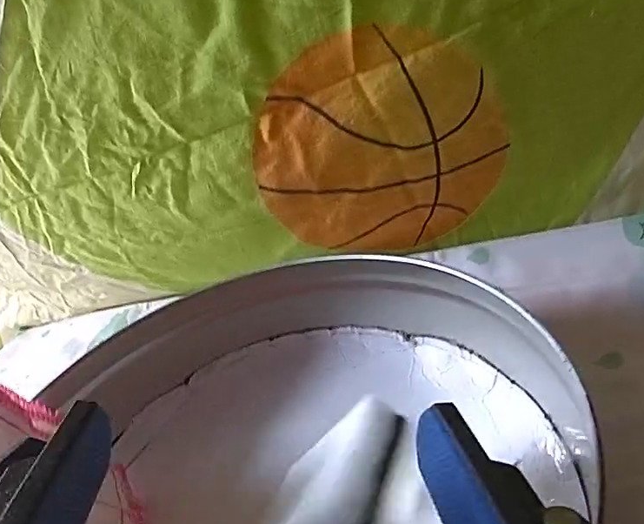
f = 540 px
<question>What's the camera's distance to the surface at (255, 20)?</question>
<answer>24.5 cm</answer>
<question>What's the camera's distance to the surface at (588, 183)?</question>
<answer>28.9 cm</answer>
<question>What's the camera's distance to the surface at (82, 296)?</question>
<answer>44.0 cm</answer>
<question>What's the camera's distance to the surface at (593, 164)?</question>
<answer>28.0 cm</answer>
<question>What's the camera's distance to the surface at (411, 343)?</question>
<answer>25.7 cm</answer>
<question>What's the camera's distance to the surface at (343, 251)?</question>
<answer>34.2 cm</answer>
